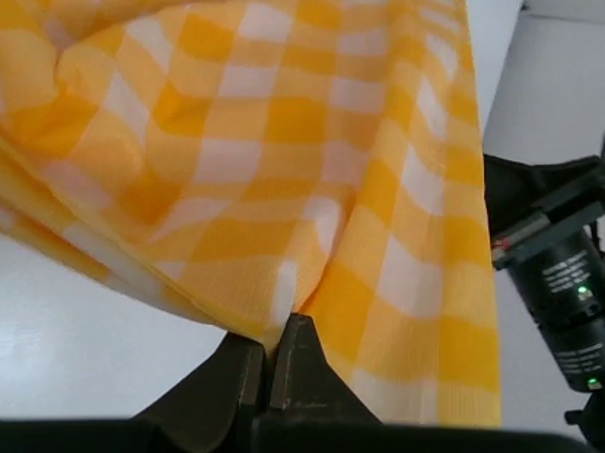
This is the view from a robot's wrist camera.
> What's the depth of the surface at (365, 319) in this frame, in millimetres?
approx. 194 millimetres
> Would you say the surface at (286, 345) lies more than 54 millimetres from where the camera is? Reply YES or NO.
YES
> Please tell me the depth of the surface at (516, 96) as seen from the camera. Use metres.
approx. 0.883 metres
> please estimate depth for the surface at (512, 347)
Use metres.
approx. 0.861 metres
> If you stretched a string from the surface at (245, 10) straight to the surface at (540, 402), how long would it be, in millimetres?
approx. 727 millimetres
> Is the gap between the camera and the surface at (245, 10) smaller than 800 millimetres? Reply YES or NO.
YES
